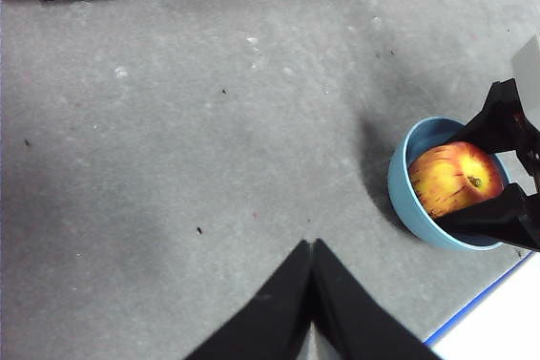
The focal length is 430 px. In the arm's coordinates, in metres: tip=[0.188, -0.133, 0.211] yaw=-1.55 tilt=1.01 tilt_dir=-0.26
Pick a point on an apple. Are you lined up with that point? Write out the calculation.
Apple: at (454, 177)
Going straight down, the gripper lands at: (191, 355)
Error right in the picture ≈ 0.175 m
Error up in the picture ≈ 0.128 m
Picture right, in the arm's axes = (cos(yaw), sin(yaw)) = (cos(-1.55), sin(-1.55)) = (0.021, -1.000)
Picture up, in the arm's axes = (-sin(yaw), cos(yaw)) = (1.000, 0.021)
Move = error right × picture right + error up × picture up = 0.175 × (0.021, -1.000) + 0.128 × (1.000, 0.021) = (0.132, -0.172) m
New position = tip + move = (0.188, -0.133) + (0.132, -0.172) = (0.320, -0.305) m
Length of the move = √(0.132² + (-0.172)²) = 0.217 m
Lined up (within 0.02 m)? 0.217 ≥ 0.02, so no
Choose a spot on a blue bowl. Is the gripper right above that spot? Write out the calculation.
Blue bowl: at (431, 132)
Going straight down, the gripper lands at: (191, 355)
Error right in the picture ≈ 0.181 m
Error up in the picture ≈ 0.188 m
Picture right, in the arm's axes = (cos(yaw), sin(yaw)) = (cos(-1.55), sin(-1.55)) = (0.021, -1.000)
Picture up, in the arm's axes = (-sin(yaw), cos(yaw)) = (1.000, 0.021)
Move = error right × picture right + error up × picture up = 0.181 × (0.021, -1.000) + 0.188 × (1.000, 0.021) = (0.192, -0.177) m
New position = tip + move = (0.188, -0.133) + (0.192, -0.177) = (0.380, -0.310) m
Length of the move = √(0.192² + (-0.177)²) = 0.261 m
Lined up (within 0.02 m)? 0.261 ≥ 0.02, so no
